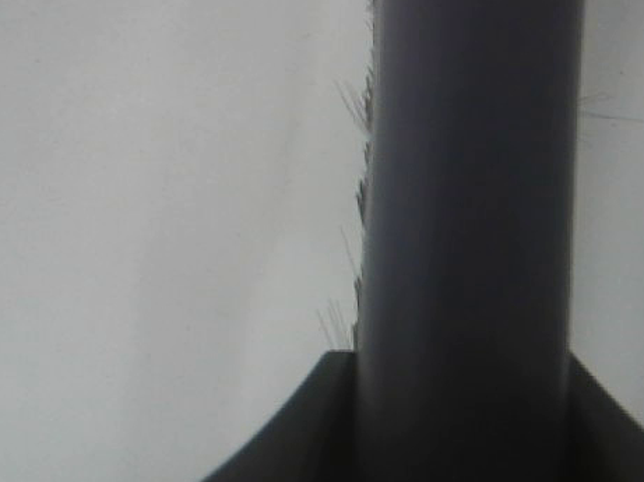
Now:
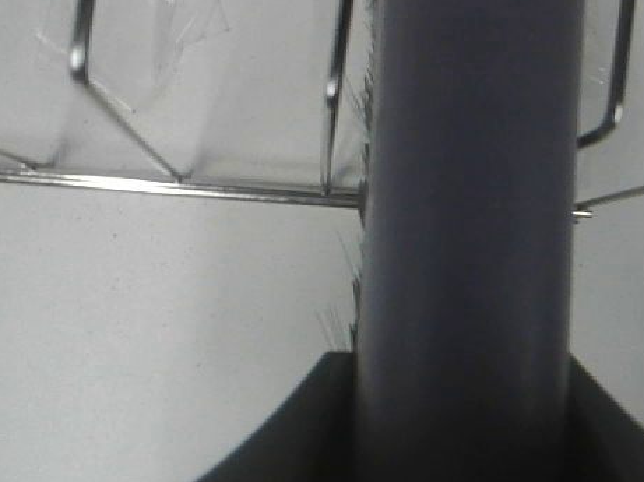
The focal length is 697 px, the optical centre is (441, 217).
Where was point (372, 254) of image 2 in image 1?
moved
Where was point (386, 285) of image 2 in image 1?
moved
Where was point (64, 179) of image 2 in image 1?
out of view
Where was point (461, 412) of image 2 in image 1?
moved
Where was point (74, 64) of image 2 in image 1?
out of view
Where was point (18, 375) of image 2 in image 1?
out of view
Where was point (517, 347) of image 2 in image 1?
moved
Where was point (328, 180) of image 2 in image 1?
out of view
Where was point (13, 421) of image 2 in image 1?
out of view
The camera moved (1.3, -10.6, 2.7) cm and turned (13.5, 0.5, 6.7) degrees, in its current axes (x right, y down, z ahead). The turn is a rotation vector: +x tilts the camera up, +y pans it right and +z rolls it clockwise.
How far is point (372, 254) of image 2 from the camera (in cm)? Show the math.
In image 1: it moved, so can't triangulate
Estimated depth ≈ 10.2 cm
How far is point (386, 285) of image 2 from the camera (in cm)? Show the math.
In image 1: it moved, so can't triangulate
Estimated depth ≈ 9.9 cm
